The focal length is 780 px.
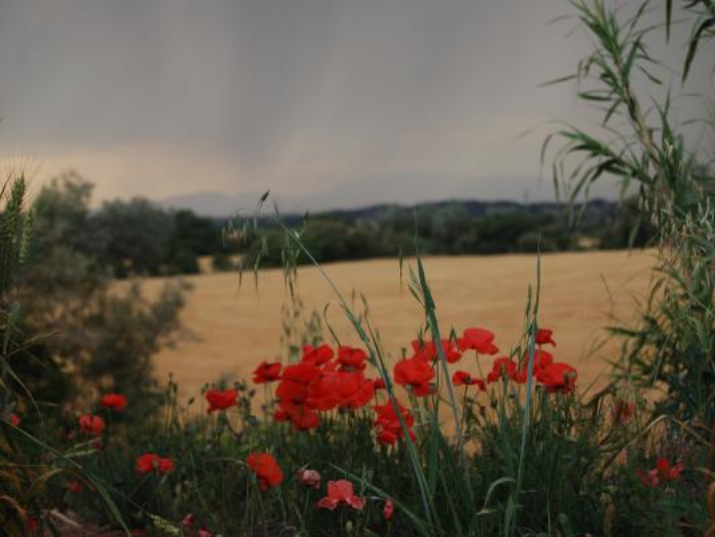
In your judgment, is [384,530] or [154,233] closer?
[384,530]

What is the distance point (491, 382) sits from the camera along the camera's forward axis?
10.6 feet

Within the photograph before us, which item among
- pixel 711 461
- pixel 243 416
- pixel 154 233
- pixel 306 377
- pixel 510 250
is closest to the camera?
pixel 711 461

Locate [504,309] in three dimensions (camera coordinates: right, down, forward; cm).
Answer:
(290, 80, 1525)

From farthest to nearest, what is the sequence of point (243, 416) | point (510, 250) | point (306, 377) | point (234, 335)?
1. point (510, 250)
2. point (234, 335)
3. point (243, 416)
4. point (306, 377)

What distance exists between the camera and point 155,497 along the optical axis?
308 cm

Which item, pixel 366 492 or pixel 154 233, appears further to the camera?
pixel 154 233

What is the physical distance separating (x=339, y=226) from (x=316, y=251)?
4842 mm

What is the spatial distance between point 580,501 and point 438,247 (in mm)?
24966

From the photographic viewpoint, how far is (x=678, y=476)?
2589 mm

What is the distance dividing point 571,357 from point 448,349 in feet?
27.0

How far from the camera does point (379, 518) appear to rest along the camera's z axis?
8.59ft

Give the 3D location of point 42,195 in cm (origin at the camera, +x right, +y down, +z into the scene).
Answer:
(-423, -98, 1049)

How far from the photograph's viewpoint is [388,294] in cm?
1860

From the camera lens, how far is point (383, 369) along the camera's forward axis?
207 cm

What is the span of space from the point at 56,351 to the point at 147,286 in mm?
12291

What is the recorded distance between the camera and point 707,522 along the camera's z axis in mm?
2089

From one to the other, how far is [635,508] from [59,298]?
7.22 meters

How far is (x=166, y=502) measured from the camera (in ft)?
10.1

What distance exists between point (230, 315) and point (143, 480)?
1470 centimetres

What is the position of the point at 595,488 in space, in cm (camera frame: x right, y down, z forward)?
(80, 74, 260)

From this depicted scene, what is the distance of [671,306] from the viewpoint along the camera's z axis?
331 cm
